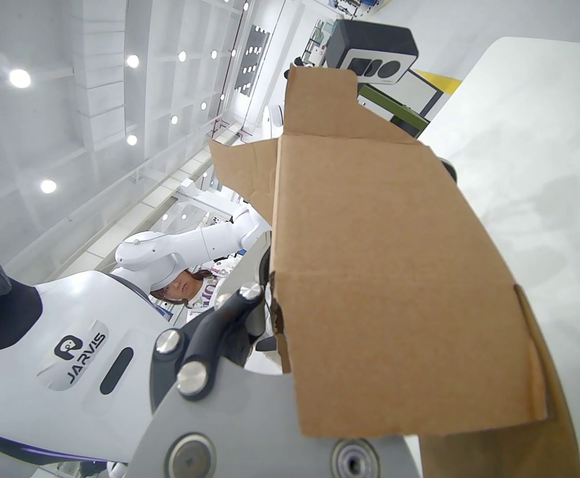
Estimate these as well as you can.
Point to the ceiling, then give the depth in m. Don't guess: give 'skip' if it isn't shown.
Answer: (68,90), 3.32 m
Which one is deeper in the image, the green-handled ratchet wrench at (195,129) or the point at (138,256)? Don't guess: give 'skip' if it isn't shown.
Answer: skip
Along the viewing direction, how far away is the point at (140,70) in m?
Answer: 4.18
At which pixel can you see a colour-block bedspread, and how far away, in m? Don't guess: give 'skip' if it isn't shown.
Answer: skip
